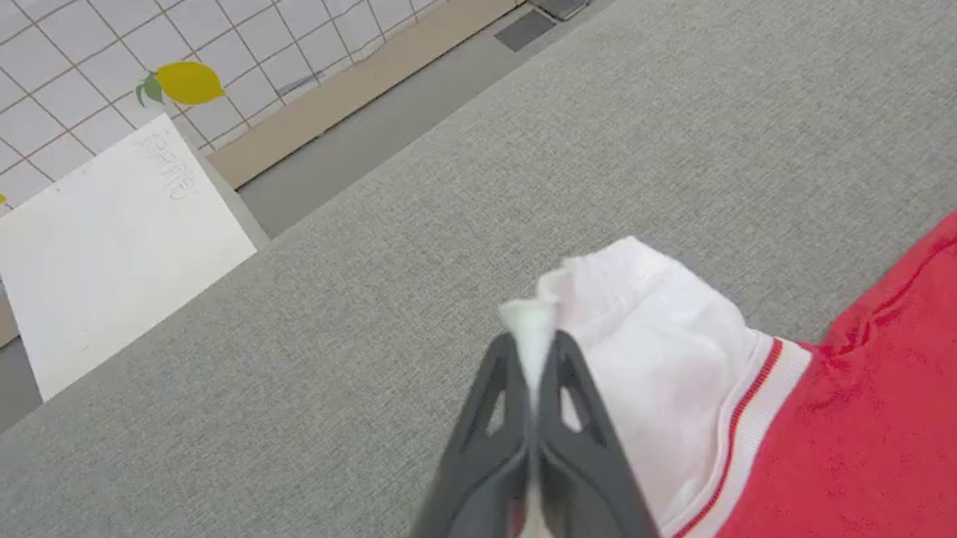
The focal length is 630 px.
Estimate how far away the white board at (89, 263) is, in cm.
59.7
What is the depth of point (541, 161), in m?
0.28
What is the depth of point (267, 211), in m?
0.81
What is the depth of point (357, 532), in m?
0.21
